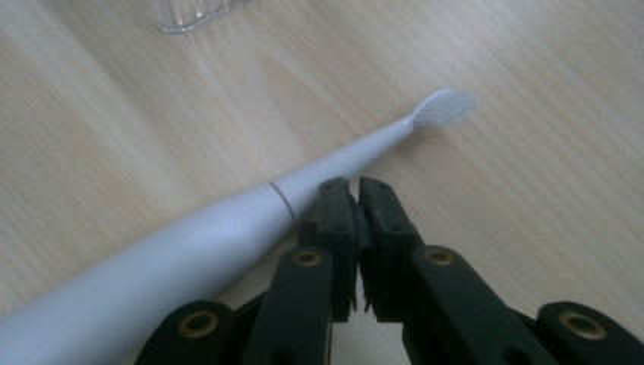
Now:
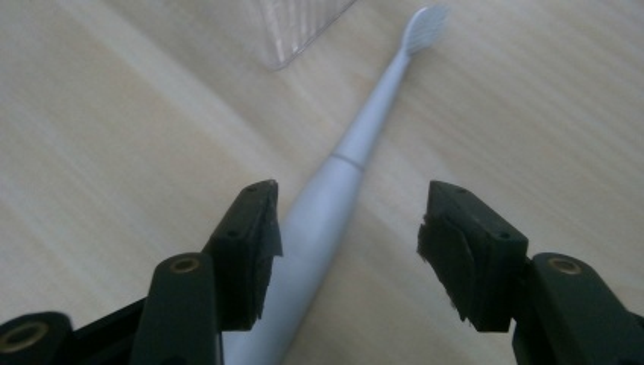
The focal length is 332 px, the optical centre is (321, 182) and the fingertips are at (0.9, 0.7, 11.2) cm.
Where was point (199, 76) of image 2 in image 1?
[64, 17]
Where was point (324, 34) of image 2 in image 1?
[240, 7]
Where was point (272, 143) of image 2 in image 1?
[146, 117]
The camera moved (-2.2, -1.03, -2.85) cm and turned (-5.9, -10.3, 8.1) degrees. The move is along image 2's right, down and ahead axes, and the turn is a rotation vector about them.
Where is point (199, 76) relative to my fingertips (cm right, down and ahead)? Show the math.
In image 1: (64, 17)
Lens distortion: small
Corrected for the turn = (64, 17) rotated by (5.9, 10.3, -8.1) degrees = (118, 27)
Shift in x = 118 - 199 = -81 px
Pixels from centre = 118 - 321 = -203 px
Depth = (focal length * move right - pixels from centre * move ahead) / shift = (332 * (-2.2) - (-203) * (-2.85)) / (-81) = (-730.4 - 578.55) / (-81) = -1308.95 / (-81) = 16.2 cm
Right of the camera = (x - centre x) * depth / focal length = (199 - 321) * 16.2 / 332 = -6.0 cm
Down from the camera = (y - centre y) * depth / focal length = (76 - 182) * 16.2 / 332 = -5.2 cm
Offset = (right, down, depth) - fingertips = (-6.0, -5.2, 16.2) - (0.9, 0.7, 11.2) = (-6.9, -5.9, 5.0) cm
If I closed now, would that point be between the fingertips? no
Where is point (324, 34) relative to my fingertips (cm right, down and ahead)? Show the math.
In image 1: (240, 7)
Lens distortion: small
Corrected for the turn = (240, 7) rotated by (5.9, 10.3, -8.1) degrees = (272, -23)
Shift in y = -23 - 34 = -57 px
Pixels from centre = -23 - 182 = -205 px
Depth = (focal length * move down - pixels from centre * move ahead) / shift = (332 * (-1.03) - (-205) * (-2.85)) / (-57) = (-341.96 - 584.25) / (-57) = -926.21 / (-57) = 16.2 cm
Right of the camera = (x - centre x) * depth / focal length = (324 - 321) * 16.2 / 332 = 0.1 cm
Down from the camera = (y - centre y) * depth / focal length = (34 - 182) * 16.2 / 332 = -7.2 cm
Offset = (right, down, depth) - fingertips = (0.1, -7.2, 16.2) - (0.9, 0.7, 11.2) = (-0.8, -7.9, 5.0) cm
If I closed now, would that point be between the fingertips? no
